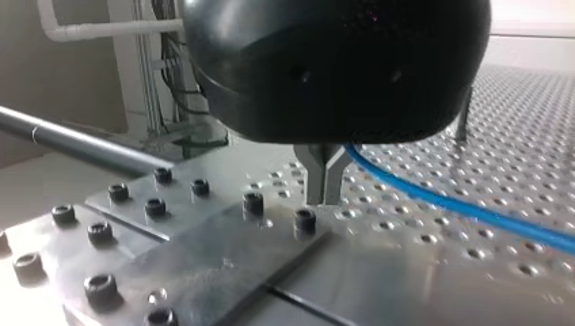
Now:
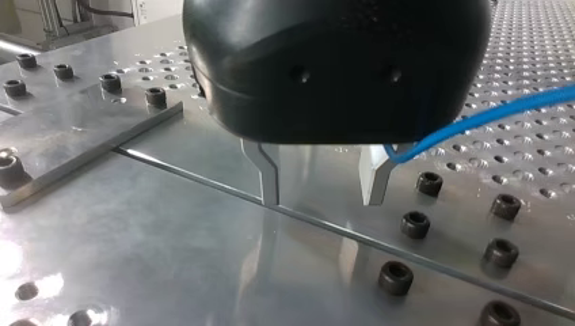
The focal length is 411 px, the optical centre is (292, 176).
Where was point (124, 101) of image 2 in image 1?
[270, 225]
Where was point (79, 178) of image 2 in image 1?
out of view
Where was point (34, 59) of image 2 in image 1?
[170, 173]
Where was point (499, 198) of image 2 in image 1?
out of view
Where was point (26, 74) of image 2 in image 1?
[161, 188]
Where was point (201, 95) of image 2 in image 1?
[346, 214]
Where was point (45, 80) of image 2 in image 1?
[181, 196]
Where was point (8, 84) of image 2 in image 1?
[149, 204]
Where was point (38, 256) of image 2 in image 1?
out of view
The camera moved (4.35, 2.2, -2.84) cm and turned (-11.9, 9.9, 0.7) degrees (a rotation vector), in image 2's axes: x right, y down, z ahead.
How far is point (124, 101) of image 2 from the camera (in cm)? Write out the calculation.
Same point in image 1: (270, 225)
Lens distortion: small
Without the rotation = (270, 225) rotated by (11.9, -9.9, -0.7) degrees = (197, 140)
Disparity in x = 197 − 124 = 73 px
Pixels from centre = 197 − 292 = -95 px
Depth = (focal length × move right − pixels from centre × move ahead) / disparity = (411 × 4.35 − (-95) × (-2.84)) / 73 = (1787.85 − 269.8) / 73 = 1518.05 / 73 = 20.8 cm
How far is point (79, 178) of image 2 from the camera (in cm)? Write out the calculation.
Same point in image 1: out of view, so can't triangulate
Depth by eye ≈ 16.1 cm
